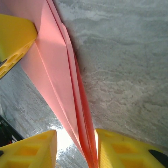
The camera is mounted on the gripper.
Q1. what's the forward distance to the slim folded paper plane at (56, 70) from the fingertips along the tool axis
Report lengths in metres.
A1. approximately 0.035 m

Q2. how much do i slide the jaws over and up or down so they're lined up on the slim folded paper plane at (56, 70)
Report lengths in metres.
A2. left 0.015 m, up 0.035 m

